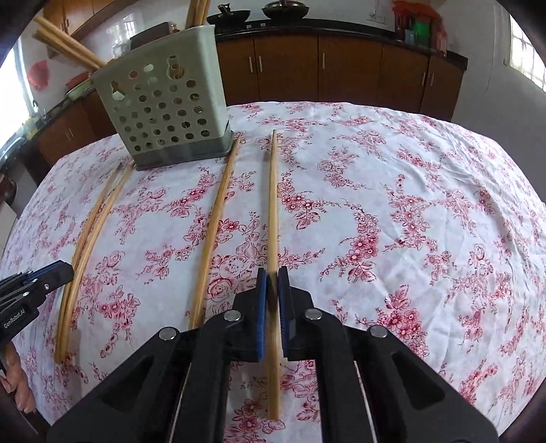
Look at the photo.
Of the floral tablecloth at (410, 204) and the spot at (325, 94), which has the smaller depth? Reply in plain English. Of the floral tablecloth at (410, 204) and the spot at (325, 94), the camera is closer to the floral tablecloth at (410, 204).
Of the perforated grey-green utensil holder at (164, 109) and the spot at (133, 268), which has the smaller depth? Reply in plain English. Of the perforated grey-green utensil holder at (164, 109) and the spot at (133, 268), the camera is closer to the spot at (133, 268).
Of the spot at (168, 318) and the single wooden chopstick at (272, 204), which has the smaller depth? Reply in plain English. Of the spot at (168, 318) and the single wooden chopstick at (272, 204), the camera is closer to the spot at (168, 318).
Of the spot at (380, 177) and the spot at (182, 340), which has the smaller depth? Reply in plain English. Of the spot at (380, 177) and the spot at (182, 340), the camera is closer to the spot at (182, 340).
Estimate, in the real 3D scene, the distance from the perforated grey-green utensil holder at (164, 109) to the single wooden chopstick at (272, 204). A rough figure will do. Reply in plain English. A string stretched from the perforated grey-green utensil holder at (164, 109) to the single wooden chopstick at (272, 204) would measure 144 mm.
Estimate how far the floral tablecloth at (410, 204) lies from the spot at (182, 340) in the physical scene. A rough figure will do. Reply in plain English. The actual distance between the spot at (182, 340) and the floral tablecloth at (410, 204) is close to 192 mm.
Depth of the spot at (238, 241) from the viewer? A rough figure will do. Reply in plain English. Looking through the camera, the spot at (238, 241) is about 149 mm away.
